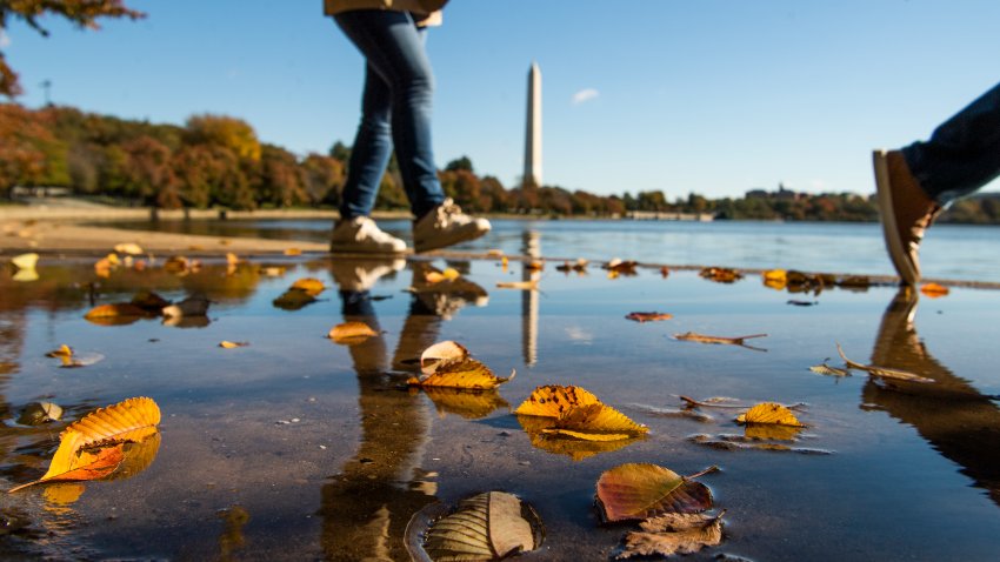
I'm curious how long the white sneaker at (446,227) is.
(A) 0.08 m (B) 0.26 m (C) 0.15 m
(B) 0.26 m
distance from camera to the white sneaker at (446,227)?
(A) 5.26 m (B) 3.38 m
(B) 3.38 m
